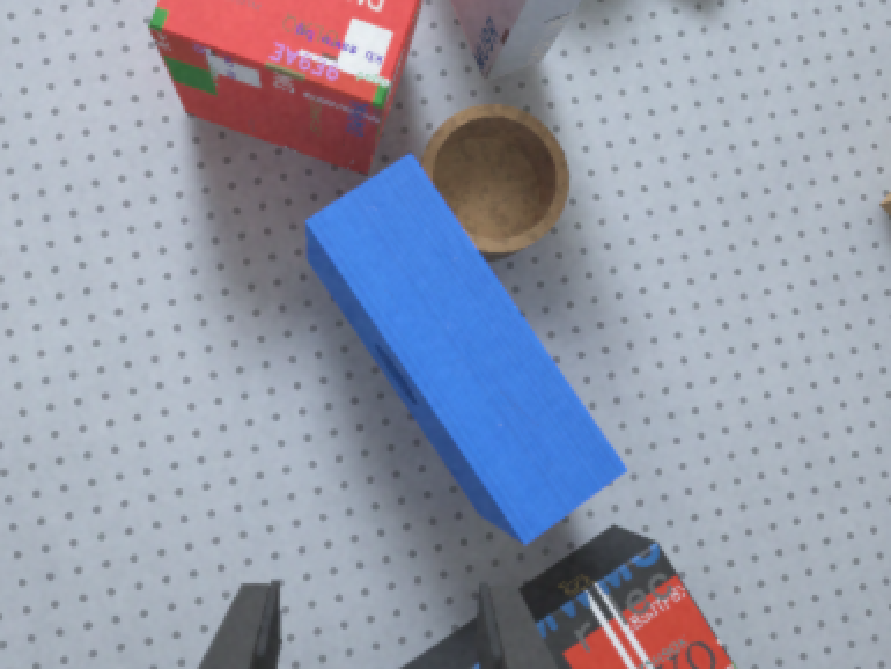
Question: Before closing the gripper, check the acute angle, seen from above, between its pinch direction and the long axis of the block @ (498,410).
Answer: ~55°

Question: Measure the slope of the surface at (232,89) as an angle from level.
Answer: ~90°

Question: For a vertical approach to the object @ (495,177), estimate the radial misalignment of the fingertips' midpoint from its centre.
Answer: ~5 inches

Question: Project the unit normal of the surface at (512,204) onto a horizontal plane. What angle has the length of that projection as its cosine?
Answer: ~90°

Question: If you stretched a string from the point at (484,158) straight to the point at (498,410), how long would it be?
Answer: ~4 inches

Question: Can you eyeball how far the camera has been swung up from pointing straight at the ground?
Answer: ~11°

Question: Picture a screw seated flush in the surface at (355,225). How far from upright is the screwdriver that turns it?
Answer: ~0°

